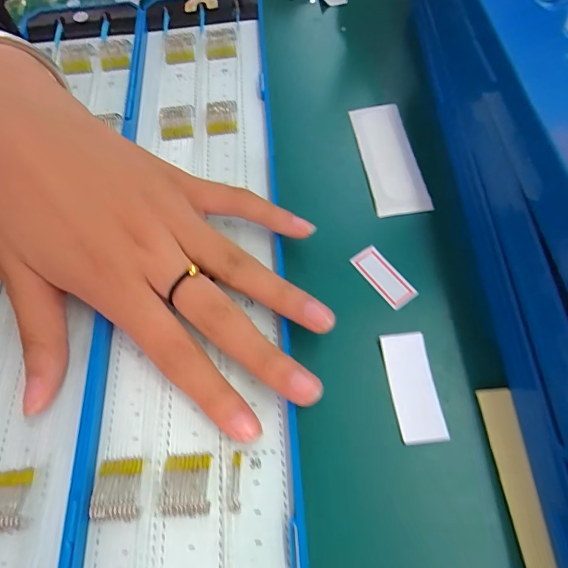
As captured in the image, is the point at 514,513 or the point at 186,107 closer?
the point at 514,513

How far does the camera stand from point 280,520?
5.78 inches

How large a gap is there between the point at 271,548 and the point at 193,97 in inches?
9.82

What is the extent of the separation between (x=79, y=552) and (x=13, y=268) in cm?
11.6

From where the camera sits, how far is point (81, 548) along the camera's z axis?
0.142 m

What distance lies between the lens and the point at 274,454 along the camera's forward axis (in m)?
0.156

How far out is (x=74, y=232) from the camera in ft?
0.544

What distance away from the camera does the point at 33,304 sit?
0.164 m

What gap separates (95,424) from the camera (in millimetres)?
165

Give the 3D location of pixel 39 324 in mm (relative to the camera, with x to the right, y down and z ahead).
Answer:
(-106, 18, 164)

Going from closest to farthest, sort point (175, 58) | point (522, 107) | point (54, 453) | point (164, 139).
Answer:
point (522, 107), point (54, 453), point (164, 139), point (175, 58)

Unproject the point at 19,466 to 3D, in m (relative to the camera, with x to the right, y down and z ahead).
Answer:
(-0.111, 0.077, 0.160)

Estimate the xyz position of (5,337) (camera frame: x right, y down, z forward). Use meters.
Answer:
(-0.136, 0.026, 0.186)

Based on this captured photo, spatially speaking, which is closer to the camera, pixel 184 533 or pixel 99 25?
pixel 184 533

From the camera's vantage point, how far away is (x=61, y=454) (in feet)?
0.532

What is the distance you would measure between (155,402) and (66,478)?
4.5cm

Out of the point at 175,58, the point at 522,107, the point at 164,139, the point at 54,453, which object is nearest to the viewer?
the point at 522,107

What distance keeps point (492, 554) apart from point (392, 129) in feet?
0.702

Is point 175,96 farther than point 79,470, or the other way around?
point 175,96

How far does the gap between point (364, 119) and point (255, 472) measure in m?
0.210

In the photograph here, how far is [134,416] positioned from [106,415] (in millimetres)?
12

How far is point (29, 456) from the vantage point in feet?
0.531

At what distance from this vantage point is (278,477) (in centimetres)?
15.3
